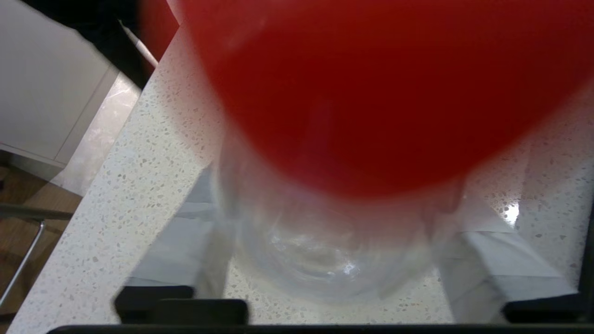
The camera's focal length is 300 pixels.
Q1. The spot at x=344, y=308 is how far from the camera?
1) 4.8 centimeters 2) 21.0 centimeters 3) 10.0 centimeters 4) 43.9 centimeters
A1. 2) 21.0 centimeters

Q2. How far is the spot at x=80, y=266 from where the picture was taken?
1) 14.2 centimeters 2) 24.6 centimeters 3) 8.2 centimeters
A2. 2) 24.6 centimeters

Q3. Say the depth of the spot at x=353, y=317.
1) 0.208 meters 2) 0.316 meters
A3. 1) 0.208 meters

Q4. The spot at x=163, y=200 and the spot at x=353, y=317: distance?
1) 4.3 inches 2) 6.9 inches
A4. 2) 6.9 inches

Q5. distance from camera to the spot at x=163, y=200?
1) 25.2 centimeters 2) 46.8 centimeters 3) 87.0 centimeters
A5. 1) 25.2 centimeters

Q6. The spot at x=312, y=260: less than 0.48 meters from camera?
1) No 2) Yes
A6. 2) Yes

